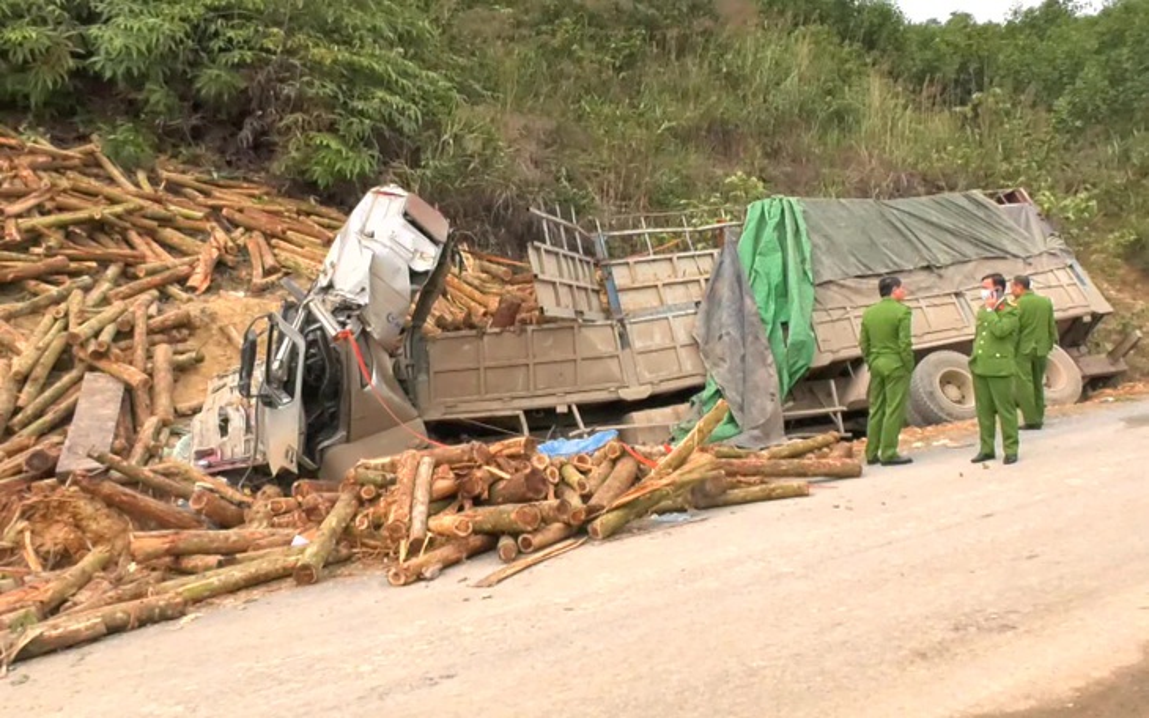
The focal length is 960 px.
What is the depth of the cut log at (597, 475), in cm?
693.6
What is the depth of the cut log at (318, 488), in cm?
757.8
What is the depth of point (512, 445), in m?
6.922
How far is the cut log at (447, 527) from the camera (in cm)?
638.7
